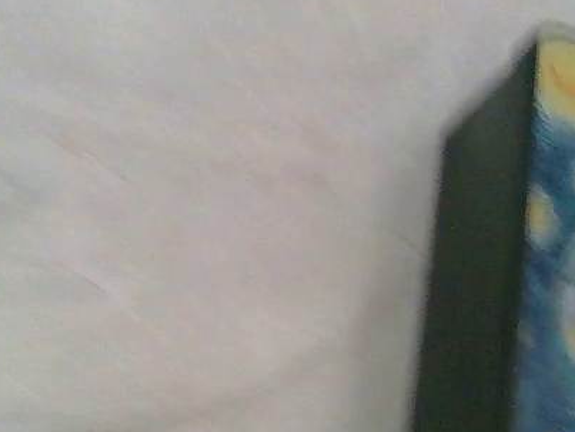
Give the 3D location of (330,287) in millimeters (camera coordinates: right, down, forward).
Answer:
(21, 37, 286)

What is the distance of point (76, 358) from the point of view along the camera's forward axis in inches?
9.62

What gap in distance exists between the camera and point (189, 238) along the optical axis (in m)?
0.277

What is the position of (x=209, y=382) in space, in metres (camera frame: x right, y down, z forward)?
(-0.037, 0.078, 0.255)

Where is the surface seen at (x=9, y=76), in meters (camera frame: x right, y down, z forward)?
(-0.144, -0.072, 0.285)

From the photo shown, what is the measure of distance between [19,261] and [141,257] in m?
0.057

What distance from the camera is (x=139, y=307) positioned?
259 millimetres

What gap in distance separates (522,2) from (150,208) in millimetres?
281

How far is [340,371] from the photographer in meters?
0.272

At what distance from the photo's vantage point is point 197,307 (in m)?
0.266

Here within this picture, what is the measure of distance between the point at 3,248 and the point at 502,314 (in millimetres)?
220

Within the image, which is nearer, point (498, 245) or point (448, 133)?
point (498, 245)

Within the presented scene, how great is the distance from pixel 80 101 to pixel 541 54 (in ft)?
0.720

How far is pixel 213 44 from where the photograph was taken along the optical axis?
32.0cm

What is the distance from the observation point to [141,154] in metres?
0.287

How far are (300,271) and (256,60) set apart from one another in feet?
0.407

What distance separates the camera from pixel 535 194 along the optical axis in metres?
0.229

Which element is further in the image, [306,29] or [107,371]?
[306,29]

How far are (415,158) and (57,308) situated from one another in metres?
0.207

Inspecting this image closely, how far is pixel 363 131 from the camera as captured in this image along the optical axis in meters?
0.323
